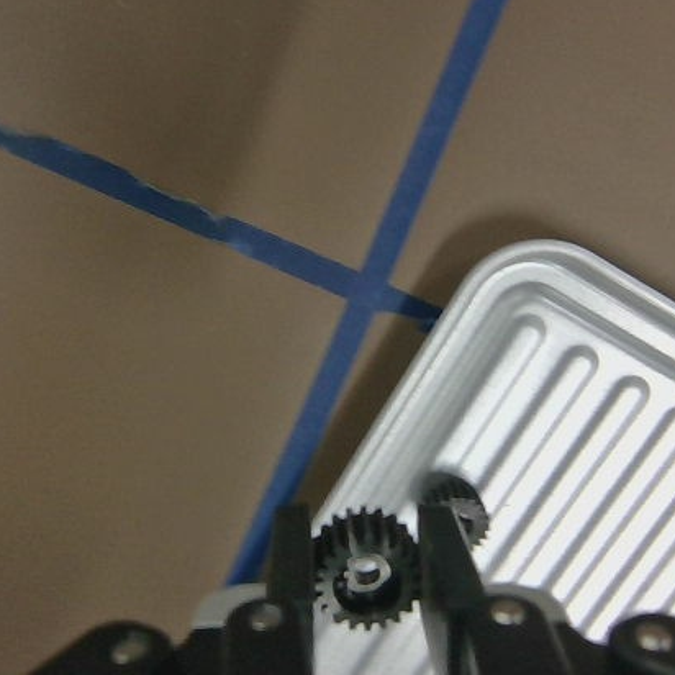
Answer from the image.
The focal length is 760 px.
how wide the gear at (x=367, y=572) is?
about 2 cm

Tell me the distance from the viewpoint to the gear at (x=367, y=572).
about 15 cm

